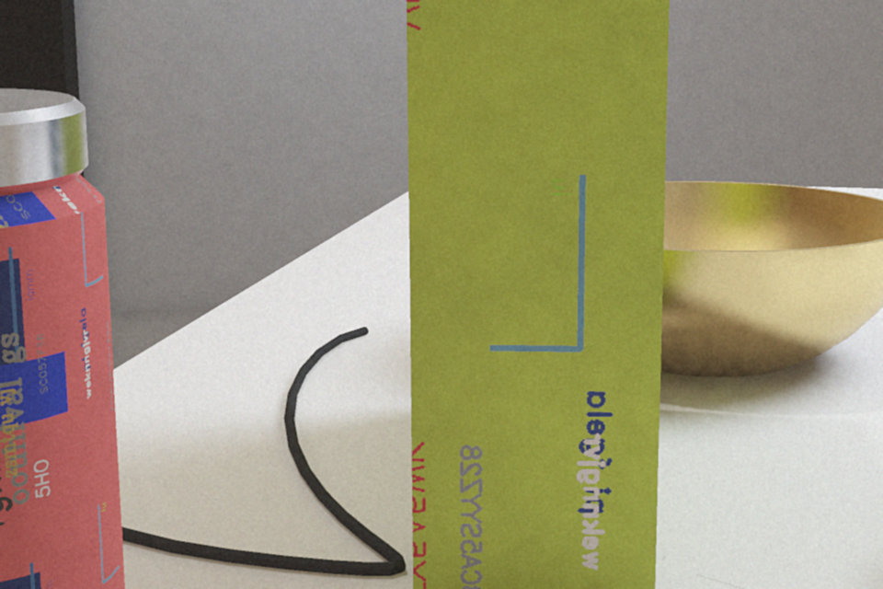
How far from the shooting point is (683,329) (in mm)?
606

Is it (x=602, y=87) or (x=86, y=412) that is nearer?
(x=86, y=412)

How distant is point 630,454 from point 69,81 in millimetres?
3197

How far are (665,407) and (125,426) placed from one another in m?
0.200

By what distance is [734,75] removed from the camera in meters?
3.807

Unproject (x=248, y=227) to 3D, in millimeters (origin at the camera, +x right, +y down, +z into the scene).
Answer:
(-446, -154, 3715)

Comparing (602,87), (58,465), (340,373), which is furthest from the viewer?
(340,373)

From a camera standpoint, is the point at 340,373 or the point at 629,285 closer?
the point at 629,285

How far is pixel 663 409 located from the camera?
601mm

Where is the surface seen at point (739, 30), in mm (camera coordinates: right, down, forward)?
(702, -622, 3785)

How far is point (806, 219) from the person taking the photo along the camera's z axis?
2.380 feet

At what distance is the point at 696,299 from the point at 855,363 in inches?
4.12

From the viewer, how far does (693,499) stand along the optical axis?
0.505 m

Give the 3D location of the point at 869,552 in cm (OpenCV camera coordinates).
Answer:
(12.3, 7.4, 46.1)

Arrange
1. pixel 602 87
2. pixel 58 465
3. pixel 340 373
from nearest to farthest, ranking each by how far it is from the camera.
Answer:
pixel 58 465, pixel 602 87, pixel 340 373

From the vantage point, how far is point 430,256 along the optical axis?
410 millimetres

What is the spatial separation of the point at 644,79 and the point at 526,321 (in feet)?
0.224

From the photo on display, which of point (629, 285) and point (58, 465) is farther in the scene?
point (629, 285)

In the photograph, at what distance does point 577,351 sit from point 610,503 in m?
0.042

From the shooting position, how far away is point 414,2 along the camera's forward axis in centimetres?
39.6

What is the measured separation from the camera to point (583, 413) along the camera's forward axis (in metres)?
0.416

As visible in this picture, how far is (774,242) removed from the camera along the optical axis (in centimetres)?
73.2

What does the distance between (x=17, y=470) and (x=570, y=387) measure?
16.2cm
